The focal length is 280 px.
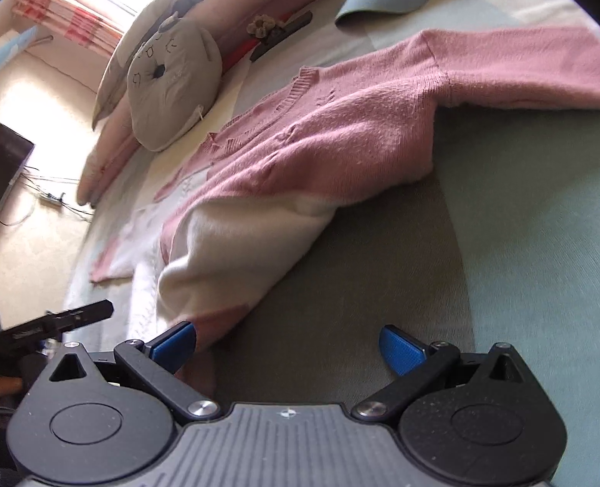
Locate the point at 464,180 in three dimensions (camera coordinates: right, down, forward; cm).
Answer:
(10.3, -4.0, 15.5)

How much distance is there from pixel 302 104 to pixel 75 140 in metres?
2.382

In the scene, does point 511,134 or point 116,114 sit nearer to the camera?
point 511,134

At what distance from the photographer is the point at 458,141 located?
0.548 ft

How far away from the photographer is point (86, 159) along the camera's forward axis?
969 mm

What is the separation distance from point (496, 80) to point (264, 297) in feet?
0.746

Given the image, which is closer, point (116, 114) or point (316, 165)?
point (316, 165)

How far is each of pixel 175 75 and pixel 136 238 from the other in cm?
36.4

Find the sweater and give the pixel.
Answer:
(336,123)

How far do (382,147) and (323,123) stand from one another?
1.79 inches

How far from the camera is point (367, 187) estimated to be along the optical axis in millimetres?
162

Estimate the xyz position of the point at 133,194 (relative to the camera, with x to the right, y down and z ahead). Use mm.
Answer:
(-431, -133, 649)

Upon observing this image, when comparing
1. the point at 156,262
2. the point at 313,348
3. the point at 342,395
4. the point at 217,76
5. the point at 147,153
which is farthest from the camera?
the point at 147,153

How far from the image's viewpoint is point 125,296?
1.389 feet

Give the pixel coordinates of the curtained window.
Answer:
[73,24]

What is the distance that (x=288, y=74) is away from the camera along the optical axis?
0.368 metres

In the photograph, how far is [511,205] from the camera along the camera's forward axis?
13.0cm

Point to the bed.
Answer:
(528, 226)

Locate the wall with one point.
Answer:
(32, 111)

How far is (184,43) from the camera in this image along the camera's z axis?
478 mm

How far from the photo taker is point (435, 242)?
6.08 inches
